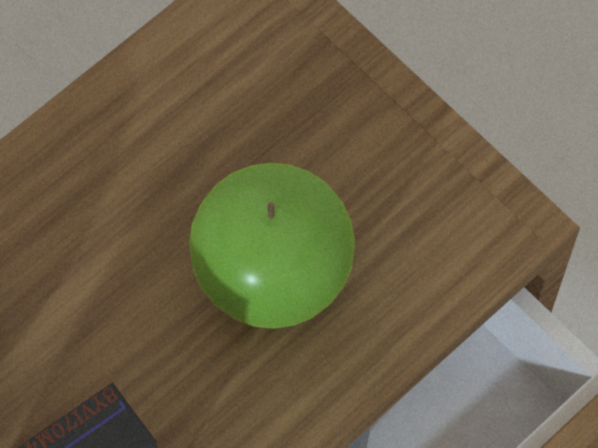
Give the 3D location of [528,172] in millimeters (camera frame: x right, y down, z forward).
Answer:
(243, -55, 2096)

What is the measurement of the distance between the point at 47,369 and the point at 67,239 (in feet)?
0.187

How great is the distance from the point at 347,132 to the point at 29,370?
0.166 metres

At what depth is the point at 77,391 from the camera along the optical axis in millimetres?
787

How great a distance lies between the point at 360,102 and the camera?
0.837 m

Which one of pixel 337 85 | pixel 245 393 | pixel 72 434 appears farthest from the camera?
pixel 337 85

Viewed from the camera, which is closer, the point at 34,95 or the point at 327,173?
the point at 327,173

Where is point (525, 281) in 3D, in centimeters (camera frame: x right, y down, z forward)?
(9.4, 2.4, 81.6)

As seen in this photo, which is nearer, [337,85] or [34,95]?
[337,85]

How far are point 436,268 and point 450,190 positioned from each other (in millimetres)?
36

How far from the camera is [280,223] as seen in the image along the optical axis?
75.0 centimetres

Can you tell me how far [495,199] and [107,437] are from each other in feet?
0.679

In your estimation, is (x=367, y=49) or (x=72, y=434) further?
(x=367, y=49)

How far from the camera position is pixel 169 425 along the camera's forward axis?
2.564 ft

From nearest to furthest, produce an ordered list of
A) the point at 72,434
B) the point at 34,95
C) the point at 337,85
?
1. the point at 72,434
2. the point at 337,85
3. the point at 34,95

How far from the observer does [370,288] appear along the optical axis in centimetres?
80.4

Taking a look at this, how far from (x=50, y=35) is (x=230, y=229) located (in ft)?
4.733

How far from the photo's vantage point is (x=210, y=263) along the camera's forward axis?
75.8 centimetres

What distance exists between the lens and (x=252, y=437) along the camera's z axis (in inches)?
30.68

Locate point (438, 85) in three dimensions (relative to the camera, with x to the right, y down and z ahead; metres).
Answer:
(0.150, -0.150, 2.136)

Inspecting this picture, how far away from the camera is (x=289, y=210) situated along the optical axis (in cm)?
75.3

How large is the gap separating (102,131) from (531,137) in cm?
132.3

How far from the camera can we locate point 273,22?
852 millimetres
